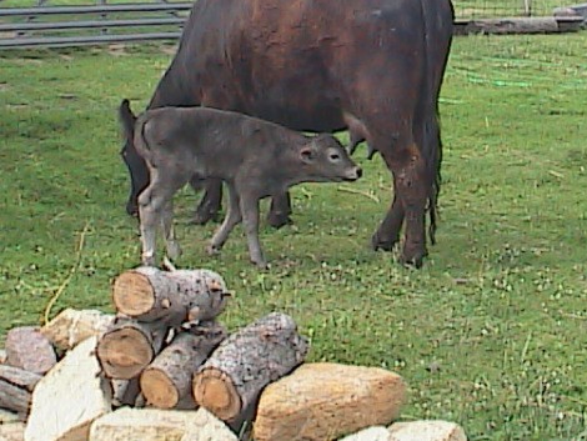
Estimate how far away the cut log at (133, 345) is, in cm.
524.2
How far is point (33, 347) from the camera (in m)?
5.770
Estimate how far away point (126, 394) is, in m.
5.312
